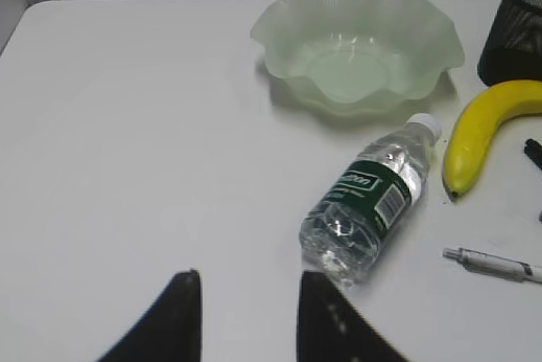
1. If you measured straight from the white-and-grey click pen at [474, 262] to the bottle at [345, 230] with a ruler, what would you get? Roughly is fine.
11 cm
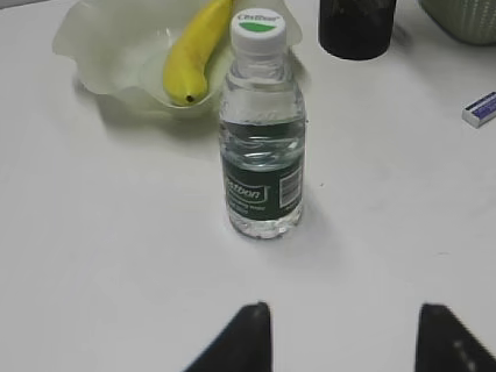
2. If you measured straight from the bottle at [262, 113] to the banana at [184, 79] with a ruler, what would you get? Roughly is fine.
14 cm
